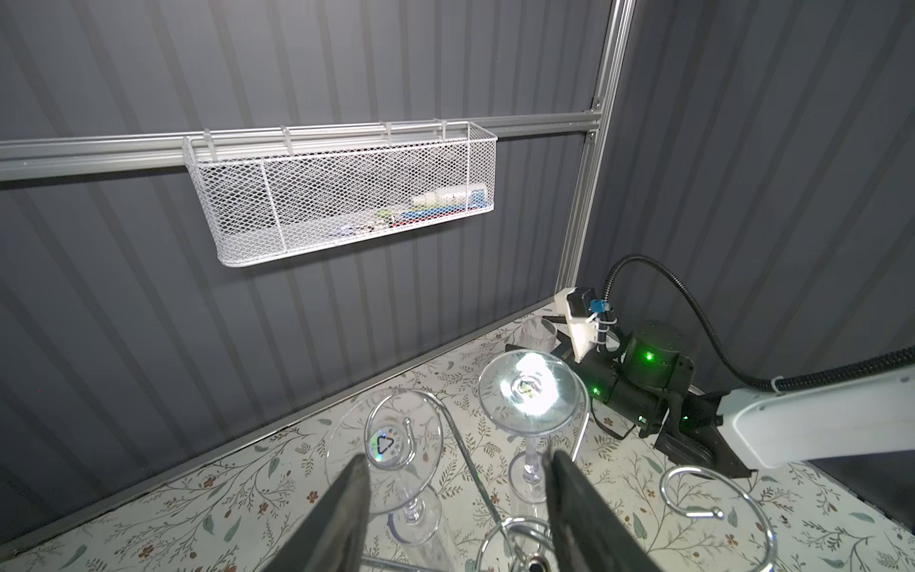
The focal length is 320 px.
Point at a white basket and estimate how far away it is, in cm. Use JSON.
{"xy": [300, 191], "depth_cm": 37.1}
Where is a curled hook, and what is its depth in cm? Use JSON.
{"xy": [706, 513], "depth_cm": 46.9}
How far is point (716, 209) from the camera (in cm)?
61.5
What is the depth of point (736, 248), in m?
0.605
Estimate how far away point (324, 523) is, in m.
0.067
